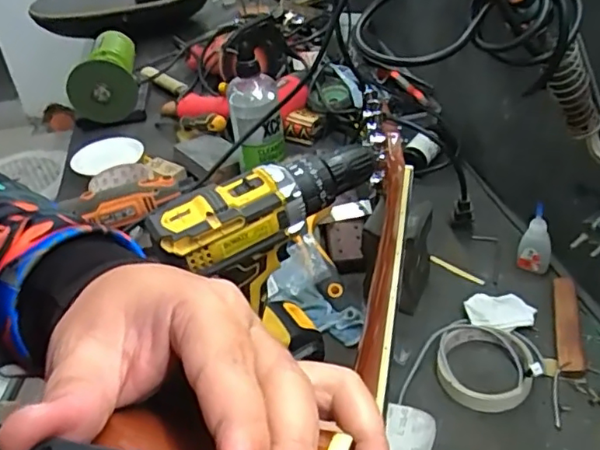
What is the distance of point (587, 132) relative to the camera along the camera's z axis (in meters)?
0.435

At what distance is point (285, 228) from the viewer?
0.461m

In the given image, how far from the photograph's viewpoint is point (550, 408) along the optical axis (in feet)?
1.625

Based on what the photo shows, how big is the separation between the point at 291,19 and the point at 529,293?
81.9 cm

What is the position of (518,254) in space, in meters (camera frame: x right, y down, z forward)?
(0.244, 0.033, 0.627)

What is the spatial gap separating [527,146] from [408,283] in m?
0.214

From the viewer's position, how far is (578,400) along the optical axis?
19.58 inches

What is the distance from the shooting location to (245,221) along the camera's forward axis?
0.436 m

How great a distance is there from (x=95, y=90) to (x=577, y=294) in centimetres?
74.9

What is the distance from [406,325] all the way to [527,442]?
0.529 feet

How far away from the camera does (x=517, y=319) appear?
1.834 feet

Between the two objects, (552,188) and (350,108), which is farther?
(350,108)

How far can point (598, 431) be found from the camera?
1.546 feet

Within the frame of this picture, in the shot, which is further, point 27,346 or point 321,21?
point 321,21

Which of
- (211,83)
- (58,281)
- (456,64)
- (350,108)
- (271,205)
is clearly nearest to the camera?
(58,281)

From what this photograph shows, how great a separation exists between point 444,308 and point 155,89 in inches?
29.83

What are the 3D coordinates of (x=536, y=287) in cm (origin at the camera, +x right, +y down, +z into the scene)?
(25.2, 6.7, 59.8)

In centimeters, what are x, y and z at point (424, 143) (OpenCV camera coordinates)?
(17.1, -11.2, 76.9)

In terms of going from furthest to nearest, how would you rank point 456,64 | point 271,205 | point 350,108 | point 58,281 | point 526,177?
point 350,108 → point 456,64 → point 526,177 → point 271,205 → point 58,281

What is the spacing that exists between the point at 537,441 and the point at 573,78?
0.294m

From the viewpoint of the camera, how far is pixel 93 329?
21.1cm

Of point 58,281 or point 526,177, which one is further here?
point 526,177

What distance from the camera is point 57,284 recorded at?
0.810ft
